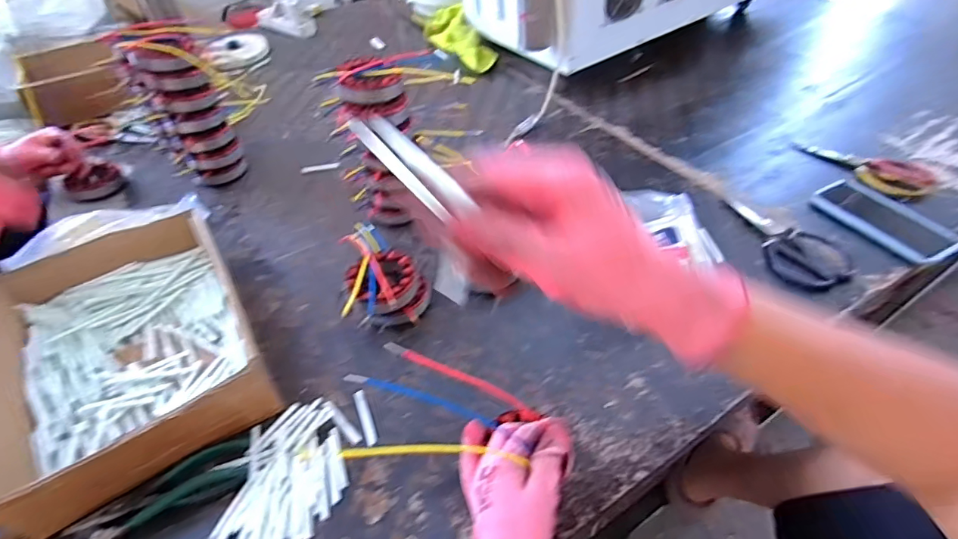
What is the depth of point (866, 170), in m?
0.767
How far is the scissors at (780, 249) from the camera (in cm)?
65.3
